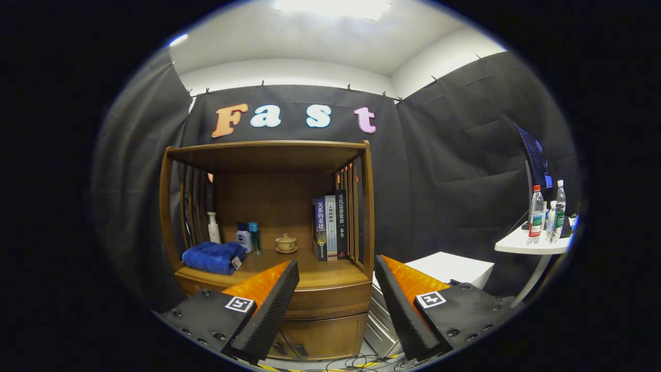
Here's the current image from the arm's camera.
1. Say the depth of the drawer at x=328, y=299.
The distance from the camera to the drawer at x=328, y=299 is 0.364 metres.
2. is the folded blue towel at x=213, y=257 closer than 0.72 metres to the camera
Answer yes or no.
yes
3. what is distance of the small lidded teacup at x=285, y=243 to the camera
Along the camera's viewing axis, the small lidded teacup at x=285, y=243 is 0.628 metres out.
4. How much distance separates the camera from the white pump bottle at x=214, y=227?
The image puts the white pump bottle at x=214, y=227 at a depth of 0.542 metres.
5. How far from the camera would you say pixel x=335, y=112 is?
Relative to the camera, pixel x=335, y=112 sits at a depth of 1.305 metres.
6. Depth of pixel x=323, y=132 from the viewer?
Seen from the camera, pixel x=323, y=132 lies at a depth of 1.246 metres.
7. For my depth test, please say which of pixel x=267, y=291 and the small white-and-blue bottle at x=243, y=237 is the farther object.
Out of pixel x=267, y=291 and the small white-and-blue bottle at x=243, y=237, the one further from the camera is the small white-and-blue bottle at x=243, y=237.
